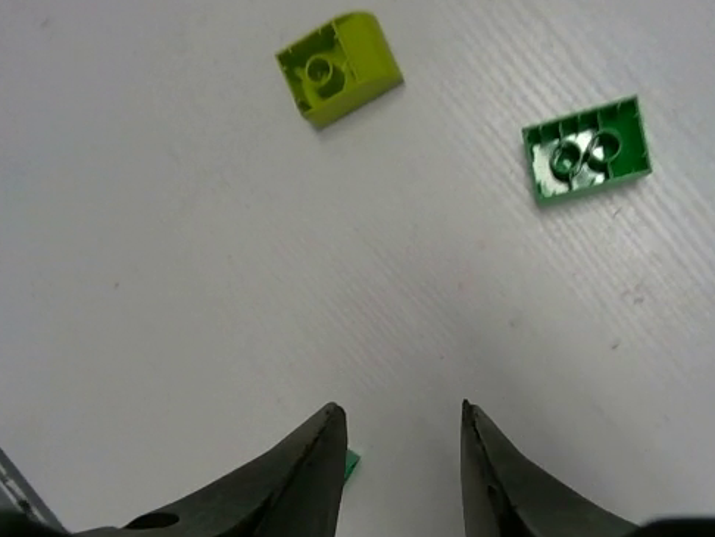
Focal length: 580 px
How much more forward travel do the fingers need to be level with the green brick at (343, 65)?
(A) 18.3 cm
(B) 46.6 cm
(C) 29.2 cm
A
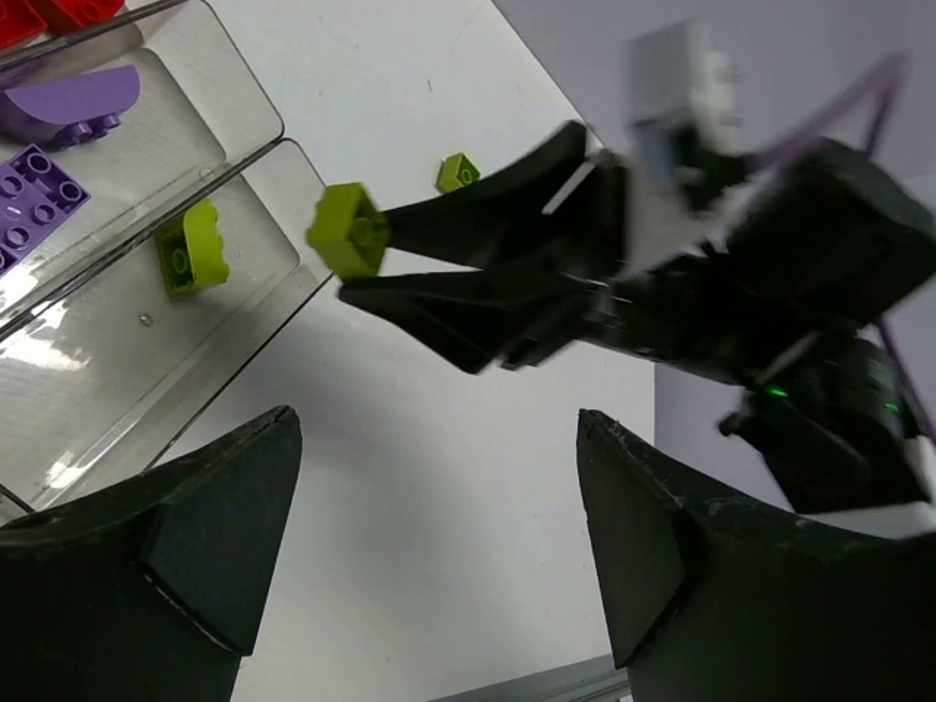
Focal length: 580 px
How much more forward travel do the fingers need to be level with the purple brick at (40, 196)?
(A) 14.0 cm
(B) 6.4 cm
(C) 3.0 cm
A
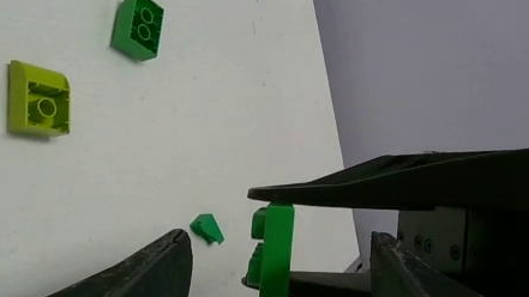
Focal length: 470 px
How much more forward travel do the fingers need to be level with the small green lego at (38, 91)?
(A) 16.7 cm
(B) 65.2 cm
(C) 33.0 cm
A
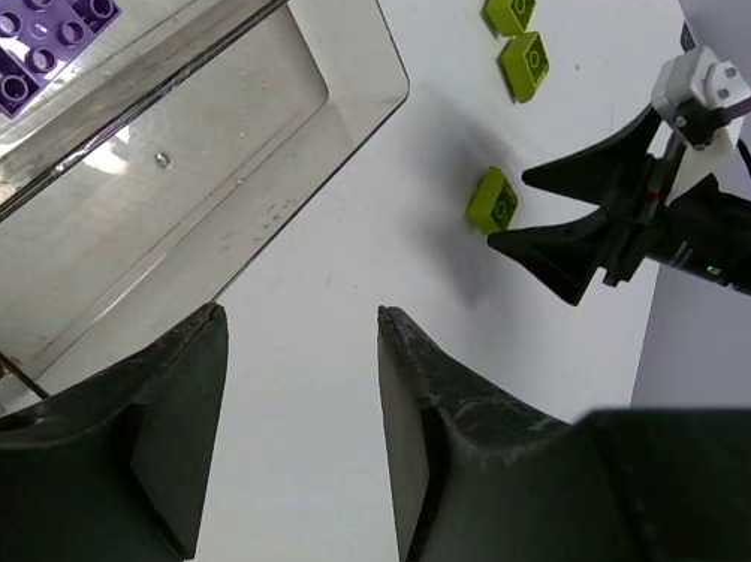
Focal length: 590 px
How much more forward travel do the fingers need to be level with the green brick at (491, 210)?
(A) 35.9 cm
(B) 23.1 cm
B
